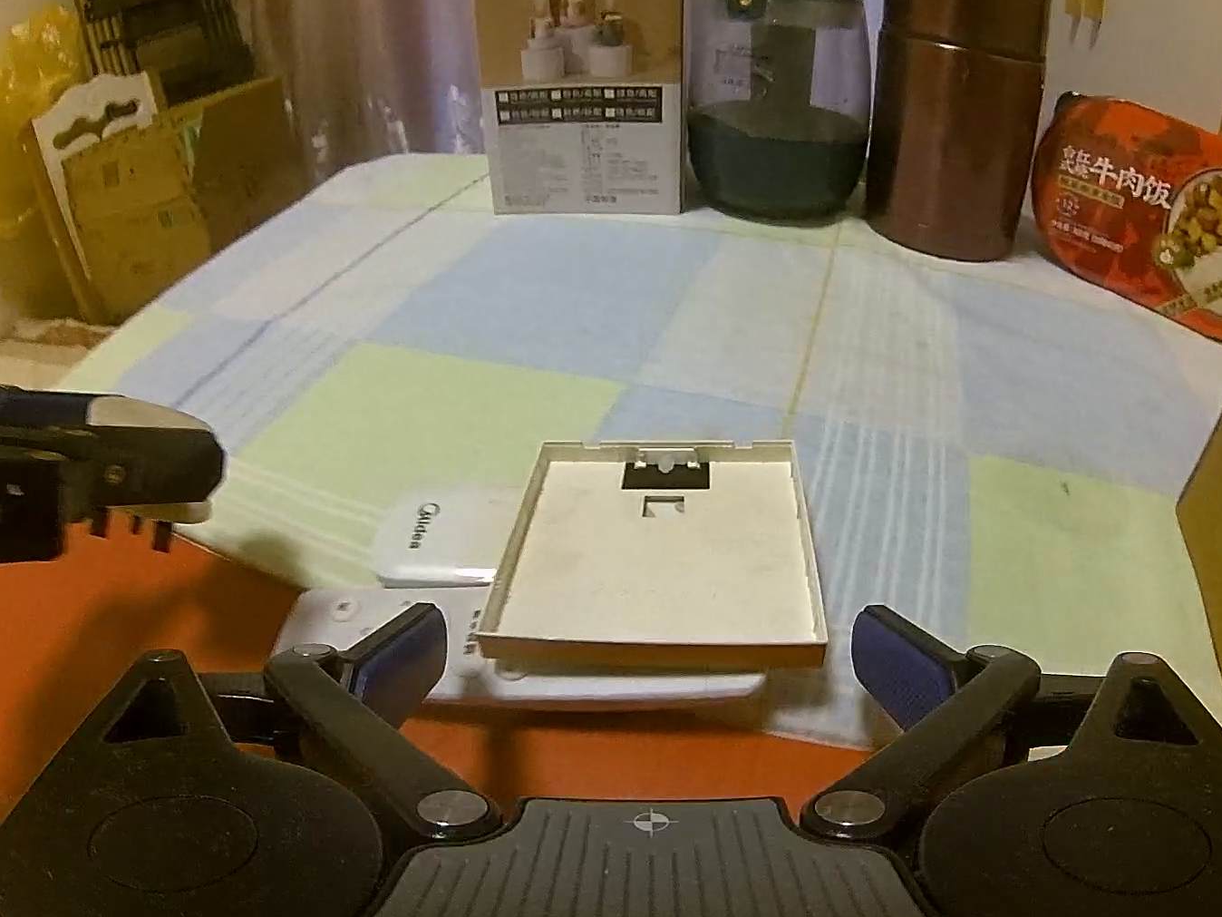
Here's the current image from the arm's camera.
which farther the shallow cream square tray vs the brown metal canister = The brown metal canister
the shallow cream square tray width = 87mm
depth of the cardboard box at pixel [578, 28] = 357mm
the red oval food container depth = 328mm
